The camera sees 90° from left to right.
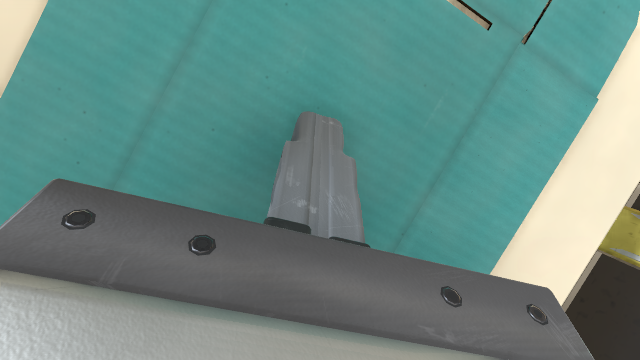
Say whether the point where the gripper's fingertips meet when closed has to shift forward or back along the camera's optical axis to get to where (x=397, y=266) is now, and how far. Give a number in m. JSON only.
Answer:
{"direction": "back", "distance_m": 0.083}

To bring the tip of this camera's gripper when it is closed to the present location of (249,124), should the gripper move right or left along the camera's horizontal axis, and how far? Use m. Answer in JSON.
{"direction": "left", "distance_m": 0.036}

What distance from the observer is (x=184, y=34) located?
16.1 cm

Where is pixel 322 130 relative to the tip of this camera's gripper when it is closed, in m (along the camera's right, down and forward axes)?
(0.003, 0.001, -0.017)

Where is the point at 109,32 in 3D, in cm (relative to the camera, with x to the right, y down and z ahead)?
(-10.2, -7.2, 15.7)

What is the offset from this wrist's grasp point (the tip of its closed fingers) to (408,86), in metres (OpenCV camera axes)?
(0.051, -0.030, 0.028)

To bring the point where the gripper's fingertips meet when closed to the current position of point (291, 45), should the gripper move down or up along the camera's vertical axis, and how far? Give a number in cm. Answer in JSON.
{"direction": "up", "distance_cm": 4.8}

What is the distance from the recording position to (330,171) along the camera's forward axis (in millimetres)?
111

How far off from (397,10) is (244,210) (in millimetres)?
135

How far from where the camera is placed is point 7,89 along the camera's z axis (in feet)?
0.508

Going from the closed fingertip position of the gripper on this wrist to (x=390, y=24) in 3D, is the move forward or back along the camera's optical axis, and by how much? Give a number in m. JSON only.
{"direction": "forward", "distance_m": 0.022}

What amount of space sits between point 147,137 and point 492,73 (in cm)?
19.2

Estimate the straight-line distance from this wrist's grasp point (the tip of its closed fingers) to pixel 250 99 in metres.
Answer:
0.044

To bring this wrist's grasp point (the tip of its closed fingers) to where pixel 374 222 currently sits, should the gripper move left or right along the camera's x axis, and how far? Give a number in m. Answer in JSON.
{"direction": "right", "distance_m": 0.033}

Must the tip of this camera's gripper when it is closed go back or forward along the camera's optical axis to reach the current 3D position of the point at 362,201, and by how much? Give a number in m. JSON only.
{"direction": "forward", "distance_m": 0.034}

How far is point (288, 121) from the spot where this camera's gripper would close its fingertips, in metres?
0.029

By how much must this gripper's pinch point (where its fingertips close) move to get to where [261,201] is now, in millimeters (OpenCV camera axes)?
(-30, 34, 27)

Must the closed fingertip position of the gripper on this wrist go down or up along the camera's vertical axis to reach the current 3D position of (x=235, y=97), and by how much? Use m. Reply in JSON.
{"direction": "up", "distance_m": 0.021}

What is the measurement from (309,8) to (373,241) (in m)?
0.132

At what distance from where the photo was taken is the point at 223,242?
0.198ft
